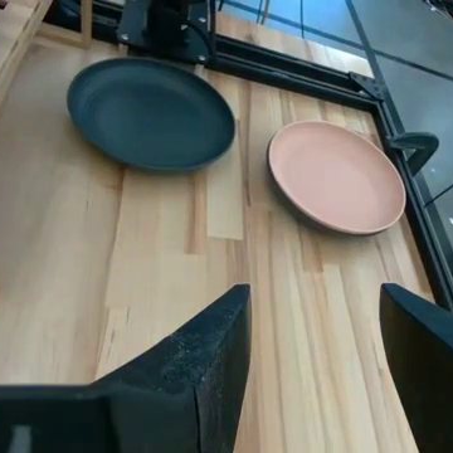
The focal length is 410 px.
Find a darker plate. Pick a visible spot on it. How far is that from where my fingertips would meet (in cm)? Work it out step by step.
Where the fingertips would meet: at (320, 298), depth ≈ 10.9 cm
Darker plate: at (149, 112), depth ≈ 51.3 cm
Forward = object depth − fingertip depth = 51.3 − 10.9 = 40.4 cm
Right of the fingertips ≈ -17.7 cm
Down from the fingertips ≈ -16.6 cm
Distance = √(forward² + right² + down²) = √(40.4² + (-17.7)² + (-16.6)²) = 47.1 cm
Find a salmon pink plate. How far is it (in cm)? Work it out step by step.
Pixel: (336, 176)
Opposite edges: (269, 145), (402, 211)
Span in pixels = √((402 − 269)² + (211 − 145)²) = 148 px
Real span ≈ 19.7 cm
Distance from the camera = focal length × real span ÷ span in pixels = 410 × 19.7 ÷ 148 = 54.6 cm
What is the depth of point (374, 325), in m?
0.463
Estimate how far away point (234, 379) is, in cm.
8.3
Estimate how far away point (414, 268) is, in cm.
54.1
